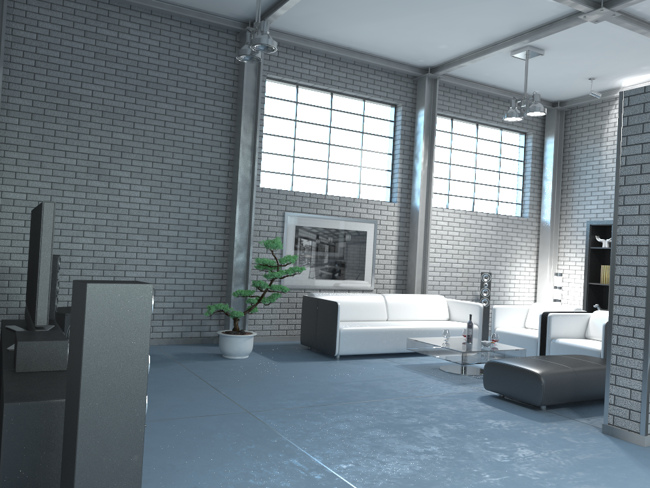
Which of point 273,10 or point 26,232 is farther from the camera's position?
point 273,10

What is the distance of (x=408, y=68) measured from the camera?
331 inches

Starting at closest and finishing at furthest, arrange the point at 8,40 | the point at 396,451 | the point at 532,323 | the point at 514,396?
the point at 396,451 → the point at 514,396 → the point at 8,40 → the point at 532,323

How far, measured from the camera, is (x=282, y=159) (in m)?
7.88

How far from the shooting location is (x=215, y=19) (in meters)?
6.97

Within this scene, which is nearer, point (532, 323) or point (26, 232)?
point (26, 232)

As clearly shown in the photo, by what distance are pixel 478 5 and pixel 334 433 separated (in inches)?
192

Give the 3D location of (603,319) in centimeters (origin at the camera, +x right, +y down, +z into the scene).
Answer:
(322, 87, 670)

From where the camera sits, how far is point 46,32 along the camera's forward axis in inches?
246

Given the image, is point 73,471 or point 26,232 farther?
point 26,232

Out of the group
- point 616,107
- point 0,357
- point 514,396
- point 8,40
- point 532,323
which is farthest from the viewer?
point 616,107

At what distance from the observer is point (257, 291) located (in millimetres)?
7510

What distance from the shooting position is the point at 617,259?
4.21 meters

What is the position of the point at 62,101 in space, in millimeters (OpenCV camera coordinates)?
(-2881, -1564, 6349)

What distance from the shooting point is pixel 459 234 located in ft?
30.2

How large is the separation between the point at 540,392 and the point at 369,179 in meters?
4.57

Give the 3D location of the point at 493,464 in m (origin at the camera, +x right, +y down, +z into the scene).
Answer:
(1.00, 1.31, 3.43)

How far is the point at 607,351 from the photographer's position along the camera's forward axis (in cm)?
423

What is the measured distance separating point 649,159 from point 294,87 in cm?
499

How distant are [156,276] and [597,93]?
6718 mm

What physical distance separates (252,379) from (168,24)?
4337 millimetres

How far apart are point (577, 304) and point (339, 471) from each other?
7644 millimetres

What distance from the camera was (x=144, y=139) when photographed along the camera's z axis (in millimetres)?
6783
